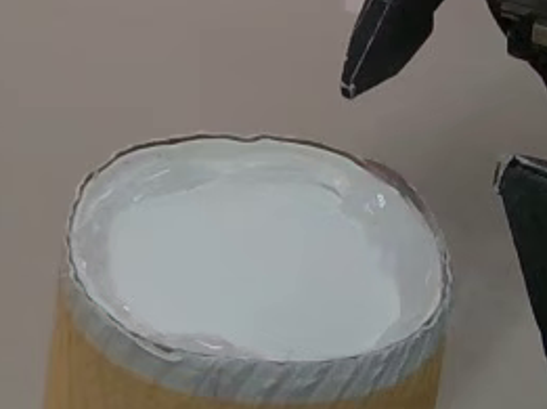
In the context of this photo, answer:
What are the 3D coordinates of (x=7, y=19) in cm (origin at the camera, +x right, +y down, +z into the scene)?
(-17.9, -12.5, 53.5)

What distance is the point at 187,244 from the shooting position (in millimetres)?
129

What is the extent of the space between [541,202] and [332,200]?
43mm

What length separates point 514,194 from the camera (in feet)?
0.34

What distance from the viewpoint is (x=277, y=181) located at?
0.458 feet

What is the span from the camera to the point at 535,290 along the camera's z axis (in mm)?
99

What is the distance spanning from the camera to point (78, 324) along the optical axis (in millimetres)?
122

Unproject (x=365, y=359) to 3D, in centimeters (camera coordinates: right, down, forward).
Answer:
(1.2, 2.1, 12.1)

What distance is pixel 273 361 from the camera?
11.6 cm

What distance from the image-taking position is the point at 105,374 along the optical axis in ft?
0.39

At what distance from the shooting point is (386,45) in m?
0.25

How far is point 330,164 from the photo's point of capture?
0.483 ft

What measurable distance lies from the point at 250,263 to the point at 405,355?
0.03 meters

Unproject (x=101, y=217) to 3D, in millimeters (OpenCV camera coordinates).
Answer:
(-28, 2, 134)
